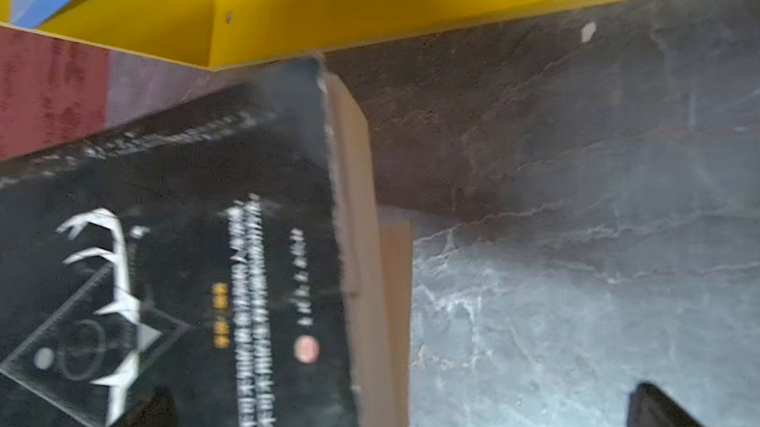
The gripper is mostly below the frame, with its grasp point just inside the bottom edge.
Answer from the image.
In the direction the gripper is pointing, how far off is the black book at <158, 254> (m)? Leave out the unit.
0.056

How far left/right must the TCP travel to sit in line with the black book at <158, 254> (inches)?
3.0 left

